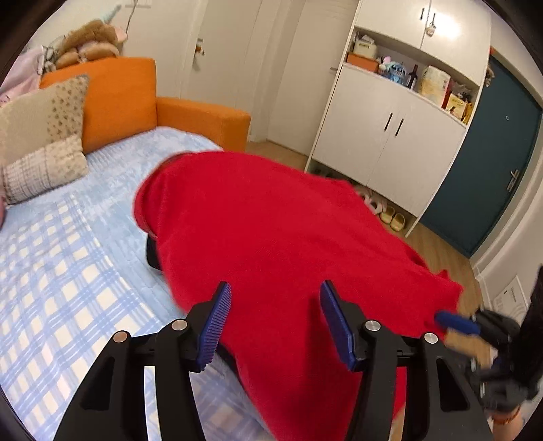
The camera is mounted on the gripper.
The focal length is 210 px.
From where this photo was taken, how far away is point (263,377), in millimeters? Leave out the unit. 98
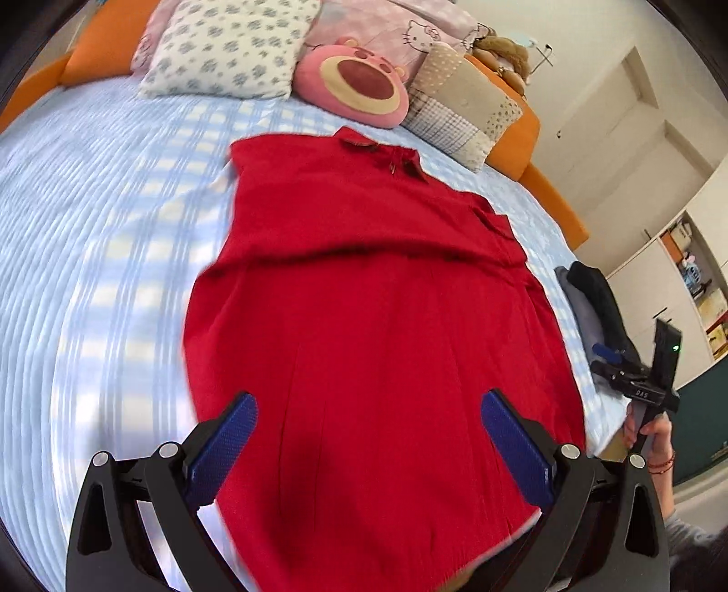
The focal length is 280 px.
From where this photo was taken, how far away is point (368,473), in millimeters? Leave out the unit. 180
